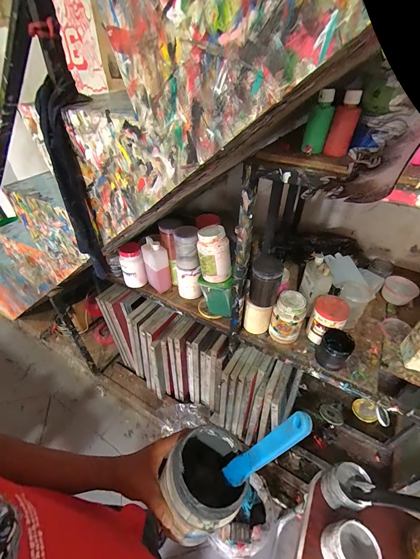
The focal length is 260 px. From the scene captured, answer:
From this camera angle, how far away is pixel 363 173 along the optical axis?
0.29 m

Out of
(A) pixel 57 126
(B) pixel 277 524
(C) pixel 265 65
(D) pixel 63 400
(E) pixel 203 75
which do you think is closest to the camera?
(C) pixel 265 65

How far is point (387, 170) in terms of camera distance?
0.942ft

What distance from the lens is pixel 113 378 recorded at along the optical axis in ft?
4.78

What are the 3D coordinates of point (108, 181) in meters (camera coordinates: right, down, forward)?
(-0.197, -0.190, 0.504)

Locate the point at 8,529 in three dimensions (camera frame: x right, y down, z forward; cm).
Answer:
(-15.3, 19.0, 19.7)

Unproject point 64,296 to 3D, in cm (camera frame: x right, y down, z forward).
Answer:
(-84.7, 10.0, 150.9)

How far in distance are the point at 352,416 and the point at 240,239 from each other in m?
1.22

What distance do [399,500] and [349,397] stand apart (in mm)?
955

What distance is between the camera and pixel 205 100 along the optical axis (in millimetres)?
332

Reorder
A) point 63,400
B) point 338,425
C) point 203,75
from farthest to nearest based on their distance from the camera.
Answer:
point 63,400, point 338,425, point 203,75

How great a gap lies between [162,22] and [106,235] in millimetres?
413

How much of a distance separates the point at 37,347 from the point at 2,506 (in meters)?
1.78

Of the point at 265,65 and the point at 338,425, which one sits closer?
the point at 265,65

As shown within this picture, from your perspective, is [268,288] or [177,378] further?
[177,378]

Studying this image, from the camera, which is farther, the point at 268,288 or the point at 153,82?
the point at 268,288

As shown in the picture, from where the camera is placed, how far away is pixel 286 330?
80.8 centimetres

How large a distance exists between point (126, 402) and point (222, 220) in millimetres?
1128

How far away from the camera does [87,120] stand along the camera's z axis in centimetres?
43.9

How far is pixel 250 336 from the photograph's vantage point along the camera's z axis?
89.1cm

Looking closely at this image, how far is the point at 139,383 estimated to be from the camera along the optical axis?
4.606 ft

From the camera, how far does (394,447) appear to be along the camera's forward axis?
3.678 feet

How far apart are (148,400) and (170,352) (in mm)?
443
